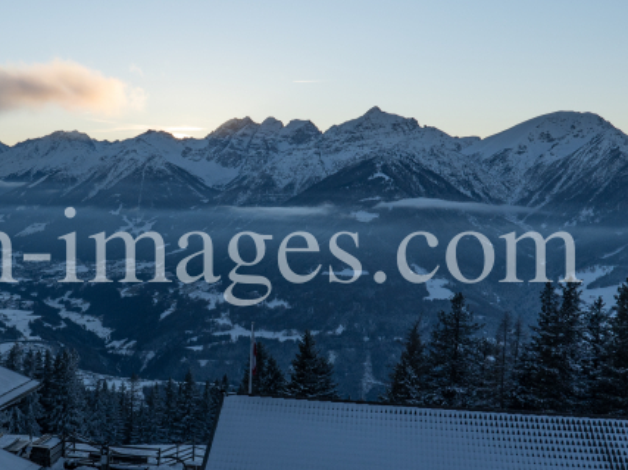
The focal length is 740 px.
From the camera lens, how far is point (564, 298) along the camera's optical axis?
50349 millimetres

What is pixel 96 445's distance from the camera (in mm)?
38119

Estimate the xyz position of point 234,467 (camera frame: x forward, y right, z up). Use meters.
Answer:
(22.28, -2.44, -7.06)

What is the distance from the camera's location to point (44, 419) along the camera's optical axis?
70831 mm

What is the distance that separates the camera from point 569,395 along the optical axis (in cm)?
4706

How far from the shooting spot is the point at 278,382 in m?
62.0

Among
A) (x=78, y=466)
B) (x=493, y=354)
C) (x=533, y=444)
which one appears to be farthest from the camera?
(x=493, y=354)

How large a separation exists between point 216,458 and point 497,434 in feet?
29.4

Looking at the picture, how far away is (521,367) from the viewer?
51013 millimetres

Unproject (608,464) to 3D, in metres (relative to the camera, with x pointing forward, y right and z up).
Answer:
(23.98, 8.31, -6.78)

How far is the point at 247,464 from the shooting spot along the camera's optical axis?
2248 cm

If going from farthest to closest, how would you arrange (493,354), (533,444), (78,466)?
(493,354)
(78,466)
(533,444)

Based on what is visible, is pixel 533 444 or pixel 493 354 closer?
pixel 533 444

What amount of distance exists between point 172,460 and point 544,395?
23.0m

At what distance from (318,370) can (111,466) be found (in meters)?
23.9

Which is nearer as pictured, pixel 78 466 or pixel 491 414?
pixel 491 414

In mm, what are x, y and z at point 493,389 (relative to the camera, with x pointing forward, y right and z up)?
(50576, 10904, -9925)

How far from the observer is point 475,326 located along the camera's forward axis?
2027 inches

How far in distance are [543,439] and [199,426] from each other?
55.7 metres

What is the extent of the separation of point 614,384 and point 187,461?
23.7m

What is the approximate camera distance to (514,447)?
80.2 ft

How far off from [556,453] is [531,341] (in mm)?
30880
